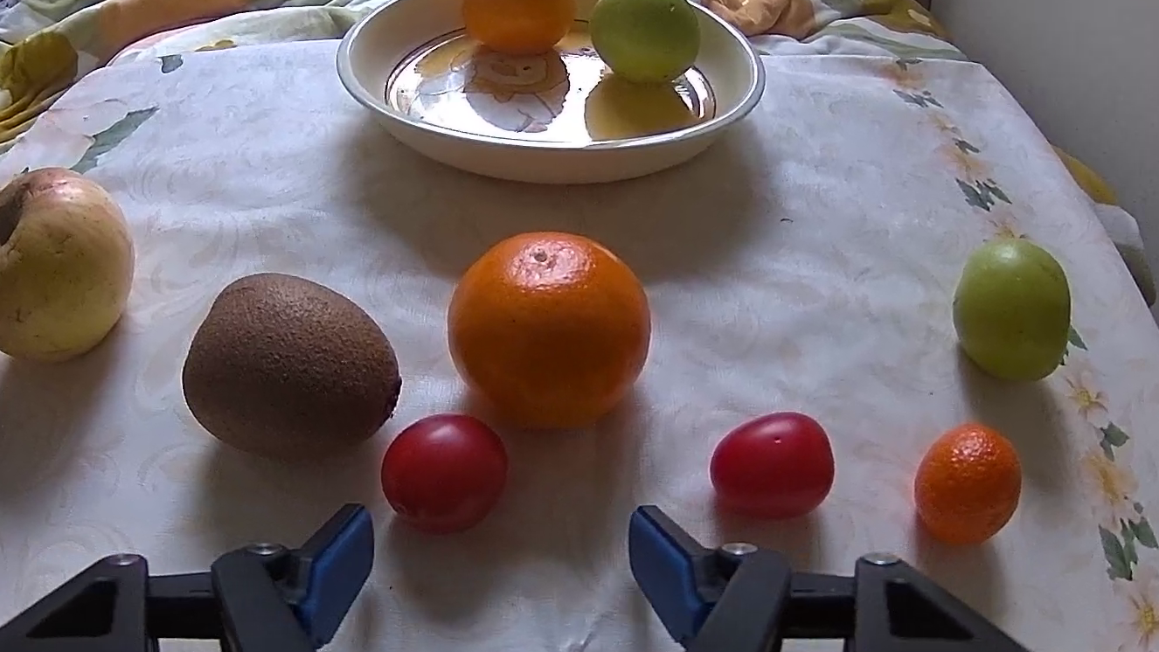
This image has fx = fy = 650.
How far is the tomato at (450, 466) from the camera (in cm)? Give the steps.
Actual size ≈ 3.2 cm
Edge pixels: (400, 517), (490, 427)
Size in the image = √((490 - 400)² + (517 - 427)²) = 127 px
Depth = focal length × actual size / size in the image = 650 × 3.2 / 127 = 16.4 cm
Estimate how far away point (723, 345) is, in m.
0.203
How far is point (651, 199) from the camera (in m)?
0.247
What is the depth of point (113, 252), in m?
0.192
